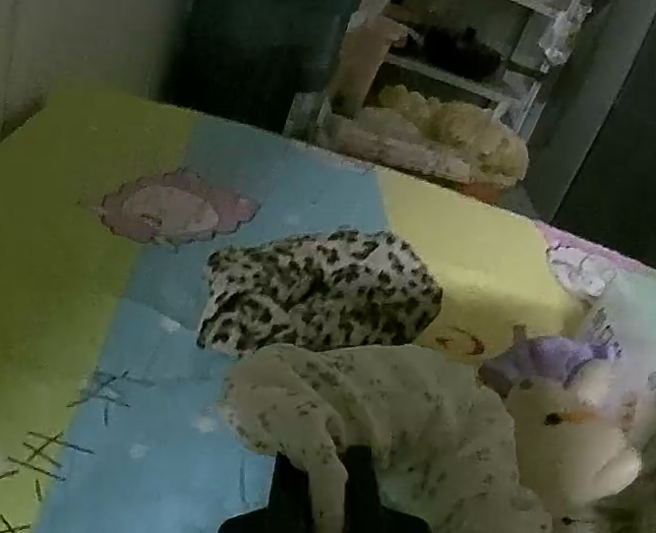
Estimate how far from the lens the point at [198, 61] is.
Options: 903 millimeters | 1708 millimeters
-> 903 millimeters
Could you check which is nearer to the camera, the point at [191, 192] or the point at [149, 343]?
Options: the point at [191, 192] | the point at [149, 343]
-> the point at [149, 343]
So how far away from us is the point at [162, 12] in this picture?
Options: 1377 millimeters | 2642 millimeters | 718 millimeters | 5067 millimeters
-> 718 millimeters
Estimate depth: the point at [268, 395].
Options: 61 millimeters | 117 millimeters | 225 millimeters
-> 117 millimeters
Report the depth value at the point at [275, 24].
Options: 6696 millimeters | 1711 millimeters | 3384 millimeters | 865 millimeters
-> 865 millimeters
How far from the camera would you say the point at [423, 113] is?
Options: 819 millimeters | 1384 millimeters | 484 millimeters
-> 1384 millimeters
